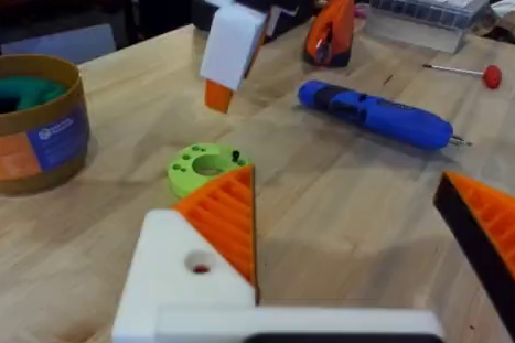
Set the gripper width for the screwdriver at [403, 122]: how wide is it? Use a full sentence.
Answer:
The width of the screwdriver at [403, 122] is 1.7 inches.
Check the length of the screwdriver at [403, 122]. Use a full sentence.
Answer:
From one end to the other, the screwdriver at [403, 122] is roughly 9.2 inches.
Identify the one closer to the camera: the red knob or the bucket. Use a full sentence.
Answer:
Between the red knob and the bucket, the lens is nearest to the bucket.
How far back from the lens is the screwdriver at [403, 122]? Use a full sentence.
Answer:
Measured from the camera, the screwdriver at [403, 122] is 19.4 inches away.
